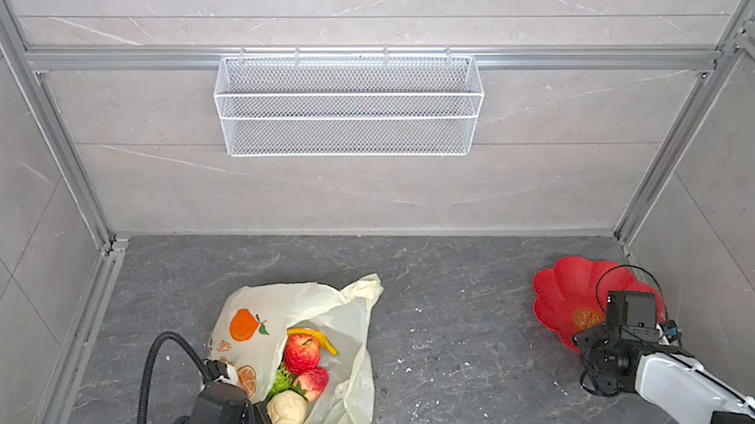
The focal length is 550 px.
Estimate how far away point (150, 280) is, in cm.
115.6
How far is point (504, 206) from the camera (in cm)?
120.8
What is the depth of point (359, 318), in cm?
87.9
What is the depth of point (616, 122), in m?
1.058
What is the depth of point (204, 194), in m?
1.175
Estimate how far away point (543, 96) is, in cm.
100.2
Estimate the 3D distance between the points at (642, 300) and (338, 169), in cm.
63.4
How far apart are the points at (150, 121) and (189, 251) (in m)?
0.293
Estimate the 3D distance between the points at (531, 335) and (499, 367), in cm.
10.5
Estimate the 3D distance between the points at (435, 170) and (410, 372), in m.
0.419
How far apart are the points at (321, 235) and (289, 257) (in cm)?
9.0
